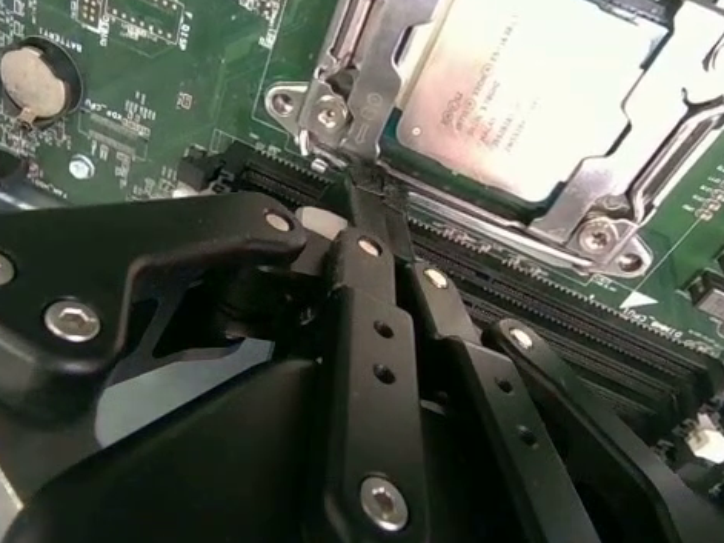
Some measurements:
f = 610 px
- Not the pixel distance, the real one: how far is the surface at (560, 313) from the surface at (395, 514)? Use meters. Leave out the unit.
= 0.11
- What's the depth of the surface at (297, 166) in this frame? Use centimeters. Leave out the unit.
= 16
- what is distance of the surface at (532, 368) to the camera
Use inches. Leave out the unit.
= 4
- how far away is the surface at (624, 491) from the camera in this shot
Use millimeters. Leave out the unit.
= 97
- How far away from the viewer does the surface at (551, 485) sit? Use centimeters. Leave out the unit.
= 8
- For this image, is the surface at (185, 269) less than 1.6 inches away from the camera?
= No.
